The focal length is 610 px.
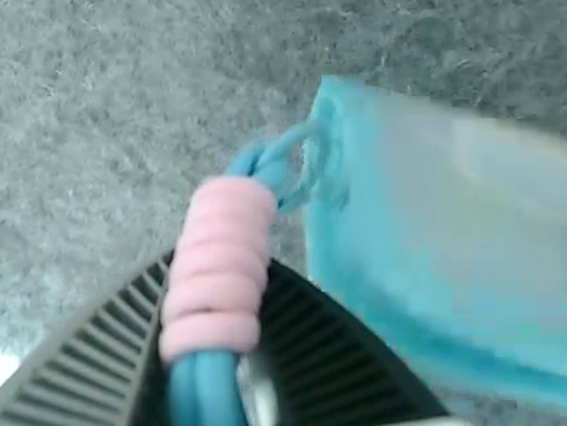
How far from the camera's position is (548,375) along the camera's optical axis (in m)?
0.165

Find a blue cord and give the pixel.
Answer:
(210, 421)

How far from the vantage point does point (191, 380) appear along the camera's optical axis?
9.6 centimetres

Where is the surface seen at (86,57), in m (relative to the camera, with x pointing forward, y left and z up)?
(0.244, 0.080, 0.063)

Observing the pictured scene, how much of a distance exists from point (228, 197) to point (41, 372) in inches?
1.73

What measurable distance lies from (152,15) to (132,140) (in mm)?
51

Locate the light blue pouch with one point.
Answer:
[475,251]

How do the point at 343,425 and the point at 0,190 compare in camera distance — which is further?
the point at 0,190

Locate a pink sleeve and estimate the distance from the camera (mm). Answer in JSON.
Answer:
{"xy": [219, 265], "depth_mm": 105}

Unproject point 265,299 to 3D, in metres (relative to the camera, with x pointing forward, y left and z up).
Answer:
(0.111, 0.003, -0.016)

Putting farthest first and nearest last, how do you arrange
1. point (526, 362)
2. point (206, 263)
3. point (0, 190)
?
point (0, 190) > point (526, 362) > point (206, 263)

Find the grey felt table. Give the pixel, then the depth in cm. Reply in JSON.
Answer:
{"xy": [26, 21], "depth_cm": 24.4}

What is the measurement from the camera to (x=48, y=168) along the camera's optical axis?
0.250 meters

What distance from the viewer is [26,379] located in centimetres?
9.0

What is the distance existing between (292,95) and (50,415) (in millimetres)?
177

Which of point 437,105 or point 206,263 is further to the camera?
point 437,105

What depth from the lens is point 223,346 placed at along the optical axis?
98 mm

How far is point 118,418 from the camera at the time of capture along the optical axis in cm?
8.5

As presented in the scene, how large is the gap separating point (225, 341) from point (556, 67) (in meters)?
0.194

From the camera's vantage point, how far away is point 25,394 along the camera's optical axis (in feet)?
0.287

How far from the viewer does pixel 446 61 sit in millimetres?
237
